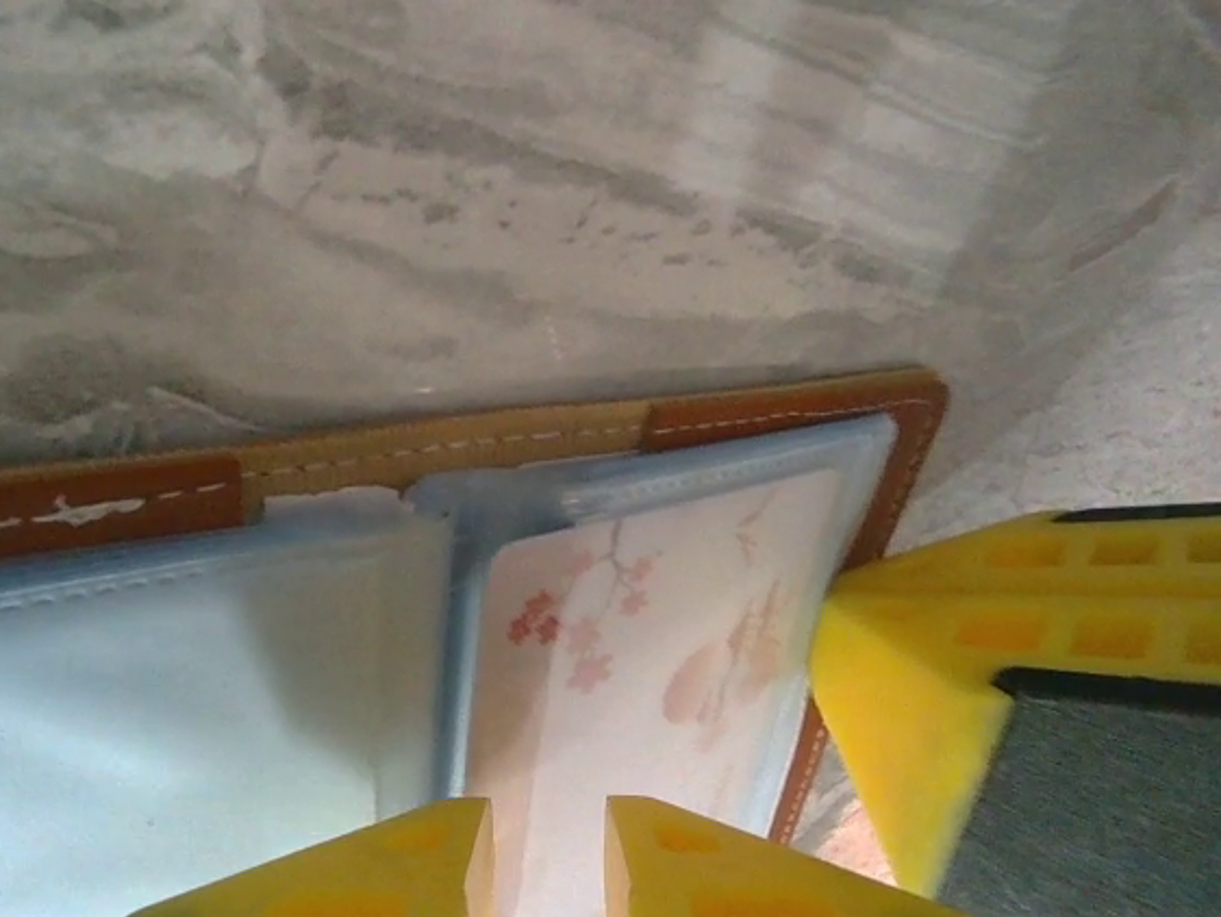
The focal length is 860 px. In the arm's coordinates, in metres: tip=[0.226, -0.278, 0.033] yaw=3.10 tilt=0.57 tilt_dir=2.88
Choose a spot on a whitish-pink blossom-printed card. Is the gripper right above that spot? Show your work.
Whitish-pink blossom-printed card: pixel (668, 631)
Where the gripper would land: (492, 768)
Error right in the picture ≈ 0.026 m
Error up in the picture ≈ 0.010 m
Picture right, in the arm's axes = (cos(yaw), sin(yaw)) = (cos(3.10), sin(3.10)) = (-0.999, 0.042)
Picture up, in the arm's axes = (-sin(yaw), cos(yaw)) = (-0.042, -0.999)
Move = error right × picture right + error up × picture up = 0.026 × (-0.999, 0.042) + 0.010 × (-0.042, -0.999) = (-0.026, -0.009) m
New position = tip + move = (0.226, -0.278) + (-0.026, -0.009) = (0.200, -0.287) m
Length of the move = √((-0.026)² + (-0.009)²) = 0.028 m
Lined up (within 0.02 m)? 0.028 ≥ 0.02, so no
